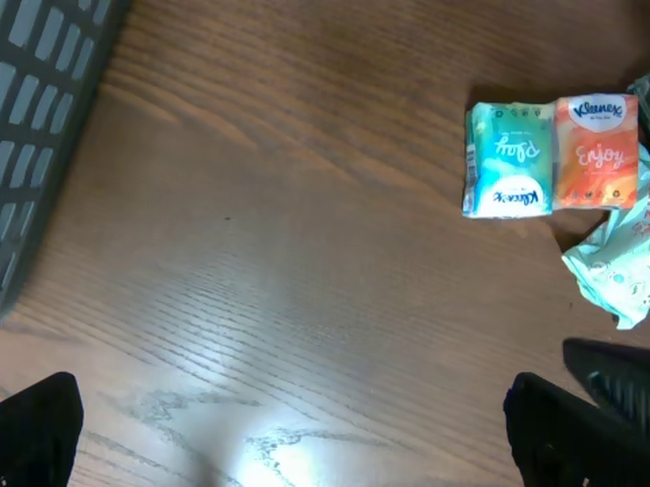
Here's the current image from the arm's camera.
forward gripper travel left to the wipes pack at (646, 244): 18.1 cm
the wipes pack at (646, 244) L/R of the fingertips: right
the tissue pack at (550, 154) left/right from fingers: 16.9 cm to the right
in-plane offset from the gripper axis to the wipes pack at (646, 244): 23.0 cm to the right, then 5.1 cm down
